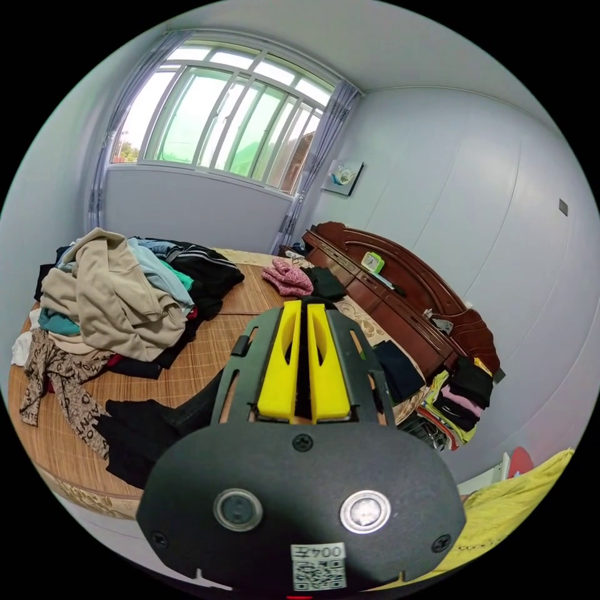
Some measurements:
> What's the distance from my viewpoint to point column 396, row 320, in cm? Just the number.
130.4
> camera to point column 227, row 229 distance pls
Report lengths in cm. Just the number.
222.5
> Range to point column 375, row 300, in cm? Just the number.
147.3
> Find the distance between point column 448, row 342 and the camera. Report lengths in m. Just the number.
0.996
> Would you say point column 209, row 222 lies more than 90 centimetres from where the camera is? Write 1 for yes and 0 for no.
1
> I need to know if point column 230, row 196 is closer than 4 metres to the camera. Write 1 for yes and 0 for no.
1
